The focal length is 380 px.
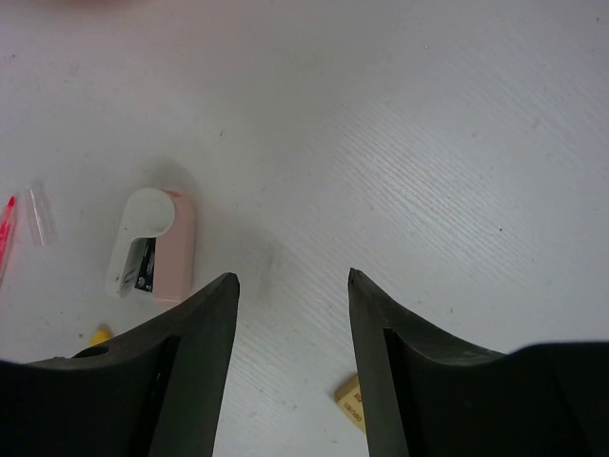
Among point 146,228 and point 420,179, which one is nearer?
point 146,228

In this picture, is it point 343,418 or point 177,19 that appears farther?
point 343,418

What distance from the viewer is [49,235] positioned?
0.217 meters

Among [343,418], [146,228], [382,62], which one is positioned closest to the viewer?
[146,228]

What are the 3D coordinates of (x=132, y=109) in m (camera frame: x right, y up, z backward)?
(-0.098, 0.069, -0.211)

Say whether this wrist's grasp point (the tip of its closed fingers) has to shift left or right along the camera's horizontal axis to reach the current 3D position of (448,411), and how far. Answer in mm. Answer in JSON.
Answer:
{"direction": "right", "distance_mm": 25}

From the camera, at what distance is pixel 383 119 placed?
217 mm

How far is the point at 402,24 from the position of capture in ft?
0.695

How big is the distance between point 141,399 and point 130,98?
0.636 feet

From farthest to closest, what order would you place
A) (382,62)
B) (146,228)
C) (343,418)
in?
(343,418)
(382,62)
(146,228)

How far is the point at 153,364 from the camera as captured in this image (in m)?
0.068

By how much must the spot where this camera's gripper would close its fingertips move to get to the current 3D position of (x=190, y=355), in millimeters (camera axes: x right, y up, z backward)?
(-22, -10, 62)

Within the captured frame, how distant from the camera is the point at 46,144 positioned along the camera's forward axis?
0.212 meters

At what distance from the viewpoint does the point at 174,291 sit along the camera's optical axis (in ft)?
0.663

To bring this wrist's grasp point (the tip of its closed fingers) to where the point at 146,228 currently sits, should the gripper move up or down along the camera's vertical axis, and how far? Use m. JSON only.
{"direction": "up", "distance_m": 0.020}

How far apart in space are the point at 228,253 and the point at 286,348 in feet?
0.224

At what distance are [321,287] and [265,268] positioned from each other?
3.6 centimetres

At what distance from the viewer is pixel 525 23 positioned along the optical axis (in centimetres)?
21.4

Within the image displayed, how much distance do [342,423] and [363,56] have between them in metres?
0.223

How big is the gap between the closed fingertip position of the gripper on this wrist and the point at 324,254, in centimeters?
7.8

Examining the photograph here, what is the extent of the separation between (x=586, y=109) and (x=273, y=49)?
188 millimetres

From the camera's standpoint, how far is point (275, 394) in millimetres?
233

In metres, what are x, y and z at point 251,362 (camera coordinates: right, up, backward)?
(-0.034, -0.081, -0.230)

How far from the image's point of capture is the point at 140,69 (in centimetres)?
20.9

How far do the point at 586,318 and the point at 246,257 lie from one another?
0.217 metres

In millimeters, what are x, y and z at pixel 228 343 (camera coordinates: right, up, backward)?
(-27, -39, -130)

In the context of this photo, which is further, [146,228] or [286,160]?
[286,160]
